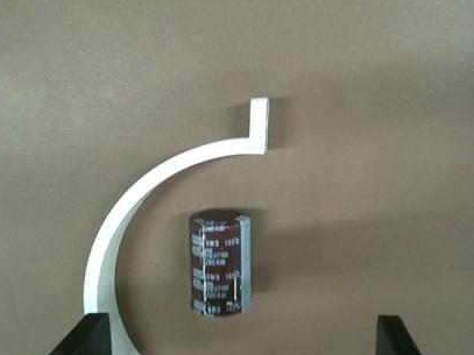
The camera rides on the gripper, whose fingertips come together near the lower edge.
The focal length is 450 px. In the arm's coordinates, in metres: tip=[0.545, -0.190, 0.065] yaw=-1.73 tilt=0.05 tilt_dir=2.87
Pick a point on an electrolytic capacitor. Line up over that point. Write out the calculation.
Electrolytic capacitor: pixel (219, 264)
Going straight down, the gripper lands at: (250, 284)
Offset right in the image: about -0.014 m
Offset up in the image: about 0.012 m
Image right, in the arm's axes = (cos(yaw), sin(yaw)) = (cos(-1.73), sin(-1.73)) = (-0.159, -0.987)
Image up, in the arm's axes = (-sin(yaw), cos(yaw)) = (0.987, -0.159)
Move = offset right * image right + offset up * image up = -0.014 * (-0.159, -0.987) + 0.012 * (0.987, -0.159) = (0.014, 0.012) m
Target = tip + move = (0.545, -0.190) + (0.014, 0.012) = (0.559, -0.178) m
Length of the move = sqrt(0.014^2 + 0.012^2) = 0.018 m
Already lined up (within 0.02 m)? 0.018 < 0.02, so yes
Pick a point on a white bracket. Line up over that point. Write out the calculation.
White bracket: pixel (114, 231)
Going straight down, the gripper lands at: (250, 284)
Offset right in the image: about -0.063 m
Offset up in the image: about 0.027 m
Image right, in the arm's axes = (cos(yaw), sin(yaw)) = (cos(-1.73), sin(-1.73)) = (-0.159, -0.987)
Image up, in the arm's axes = (-sin(yaw), cos(yaw)) = (0.987, -0.159)
Move = offset right * image right + offset up * image up = -0.063 * (-0.159, -0.987) + 0.027 * (0.987, -0.159) = (0.037, 0.058) m
Target = tip + move = (0.545, -0.190) + (0.037, 0.058) = (0.582, -0.132) m
Length of the move = sqrt(0.037^2 + 0.058^2) = 0.069 m
Already lined up (within 0.02 m)? 0.069 >= 0.02, so no
